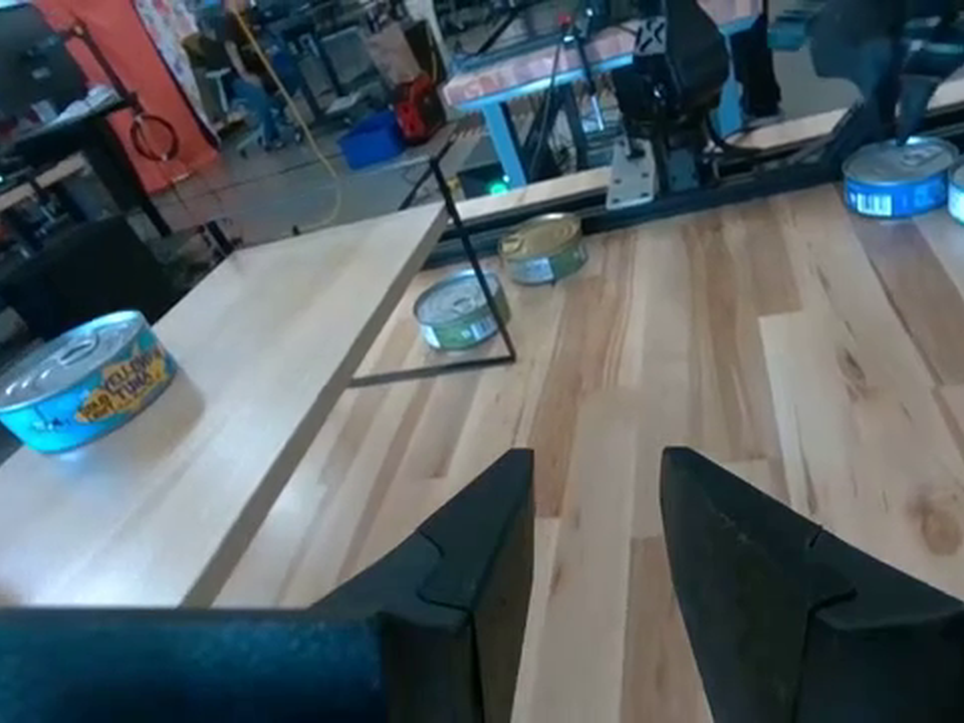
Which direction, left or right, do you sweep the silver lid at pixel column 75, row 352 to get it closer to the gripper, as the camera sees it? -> right
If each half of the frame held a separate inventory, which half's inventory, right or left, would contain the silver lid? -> left
